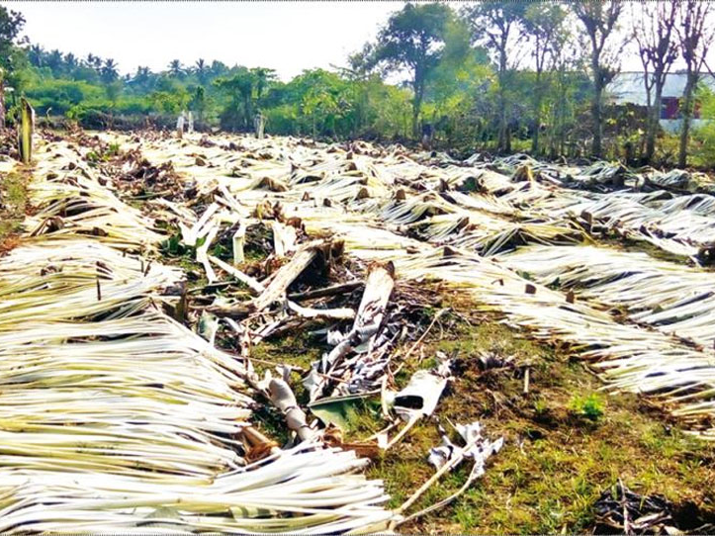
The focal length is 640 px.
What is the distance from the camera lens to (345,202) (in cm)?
996

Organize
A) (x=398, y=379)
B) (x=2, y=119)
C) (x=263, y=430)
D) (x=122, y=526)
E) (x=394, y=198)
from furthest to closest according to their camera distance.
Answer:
(x=2, y=119), (x=394, y=198), (x=398, y=379), (x=263, y=430), (x=122, y=526)

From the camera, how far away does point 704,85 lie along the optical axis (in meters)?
20.6

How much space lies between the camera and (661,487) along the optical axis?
8.26 ft

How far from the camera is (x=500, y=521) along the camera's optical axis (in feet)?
7.75

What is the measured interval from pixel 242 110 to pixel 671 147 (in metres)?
25.5

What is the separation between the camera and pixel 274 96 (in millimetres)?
38090

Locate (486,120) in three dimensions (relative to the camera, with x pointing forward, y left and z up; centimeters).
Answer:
(2558, -512, 589)

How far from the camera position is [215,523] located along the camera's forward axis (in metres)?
2.00

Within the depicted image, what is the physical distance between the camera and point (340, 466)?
96.3 inches

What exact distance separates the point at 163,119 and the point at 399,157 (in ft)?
82.6

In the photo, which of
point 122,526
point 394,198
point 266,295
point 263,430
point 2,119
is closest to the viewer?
point 122,526

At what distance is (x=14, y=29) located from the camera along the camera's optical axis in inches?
1738

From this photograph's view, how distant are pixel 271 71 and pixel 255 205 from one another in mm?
30568

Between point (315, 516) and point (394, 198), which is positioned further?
point (394, 198)

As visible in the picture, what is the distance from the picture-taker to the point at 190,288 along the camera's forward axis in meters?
4.93

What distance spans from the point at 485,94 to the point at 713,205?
63.1 ft

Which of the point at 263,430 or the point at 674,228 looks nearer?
the point at 263,430

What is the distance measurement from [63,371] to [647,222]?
23.3 ft

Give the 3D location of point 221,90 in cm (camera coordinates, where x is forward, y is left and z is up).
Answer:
(4037, 859, 1117)

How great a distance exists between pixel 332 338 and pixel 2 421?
1.84 metres

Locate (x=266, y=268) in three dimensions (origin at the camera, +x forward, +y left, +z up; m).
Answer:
(5.14, 0.73, 0.00)
